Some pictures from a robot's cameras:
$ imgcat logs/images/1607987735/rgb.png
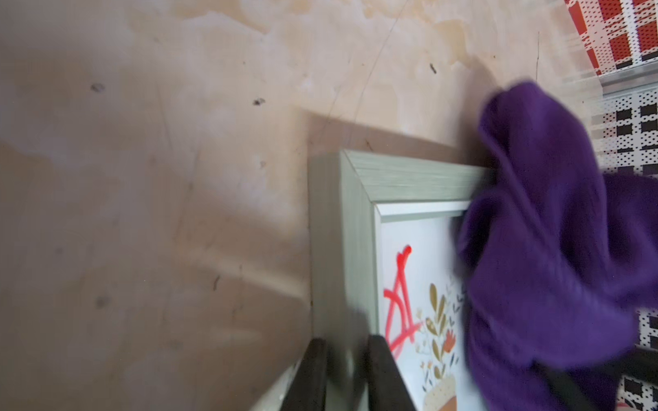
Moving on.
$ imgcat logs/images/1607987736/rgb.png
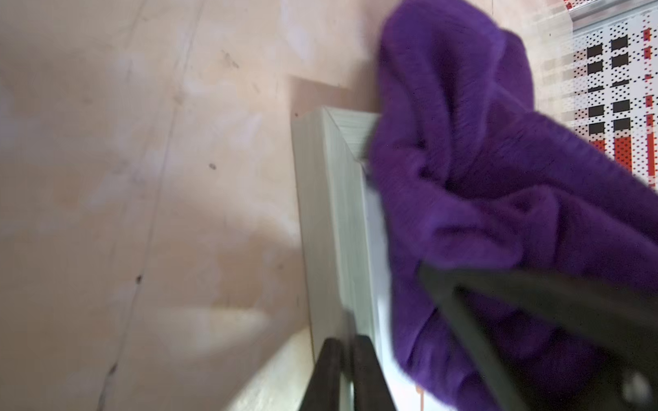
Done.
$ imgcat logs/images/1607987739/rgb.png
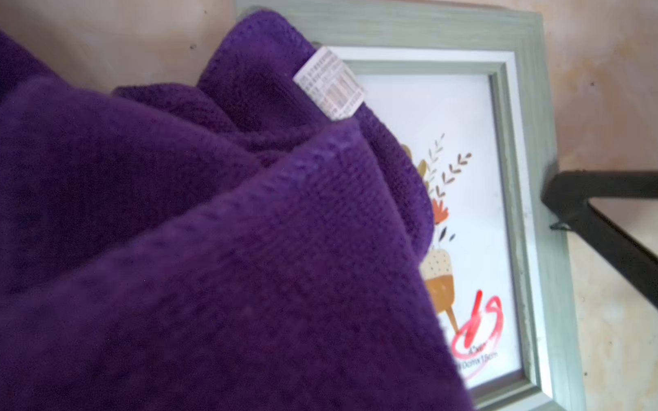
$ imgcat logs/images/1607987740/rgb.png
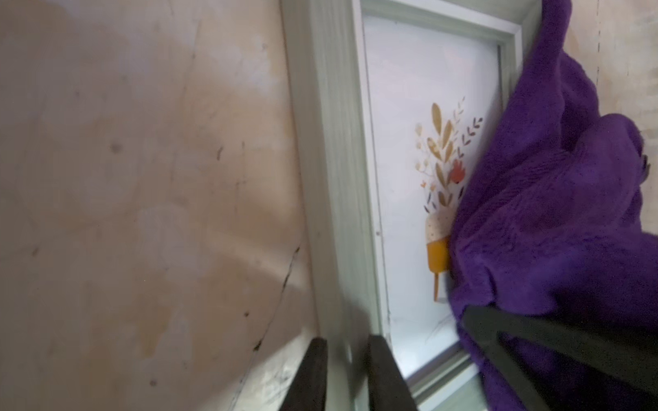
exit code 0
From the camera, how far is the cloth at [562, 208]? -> 12 centimetres.
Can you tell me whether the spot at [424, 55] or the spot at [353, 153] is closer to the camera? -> The spot at [353, 153].
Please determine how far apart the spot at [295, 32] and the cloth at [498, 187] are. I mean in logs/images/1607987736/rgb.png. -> 9 centimetres.
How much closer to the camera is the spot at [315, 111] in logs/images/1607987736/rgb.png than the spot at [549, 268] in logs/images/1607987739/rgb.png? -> 5 centimetres.
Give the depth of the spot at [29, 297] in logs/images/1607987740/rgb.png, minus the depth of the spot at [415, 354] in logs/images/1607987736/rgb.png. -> -5 centimetres.
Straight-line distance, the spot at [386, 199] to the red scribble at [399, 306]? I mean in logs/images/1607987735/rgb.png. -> 5 centimetres.
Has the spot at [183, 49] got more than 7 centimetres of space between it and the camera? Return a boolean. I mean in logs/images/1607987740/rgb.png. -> True
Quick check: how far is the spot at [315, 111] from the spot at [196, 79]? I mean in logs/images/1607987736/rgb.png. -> 4 centimetres.
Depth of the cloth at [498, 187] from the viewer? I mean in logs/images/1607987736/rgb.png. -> 10 centimetres.
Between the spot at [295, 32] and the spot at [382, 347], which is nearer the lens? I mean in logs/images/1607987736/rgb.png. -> The spot at [295, 32].
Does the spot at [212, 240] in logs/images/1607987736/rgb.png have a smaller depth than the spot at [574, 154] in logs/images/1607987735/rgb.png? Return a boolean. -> True
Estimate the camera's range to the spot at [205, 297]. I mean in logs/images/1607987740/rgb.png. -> 9 centimetres.
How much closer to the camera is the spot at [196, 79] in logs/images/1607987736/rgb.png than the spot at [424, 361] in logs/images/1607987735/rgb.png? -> 6 centimetres.
